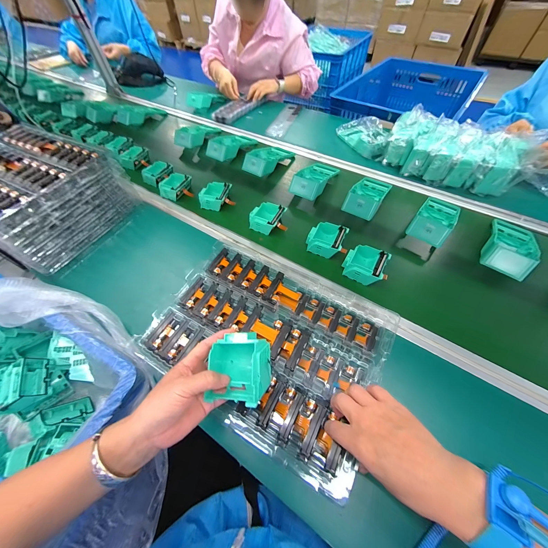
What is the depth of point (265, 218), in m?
0.556
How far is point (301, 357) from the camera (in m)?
0.378
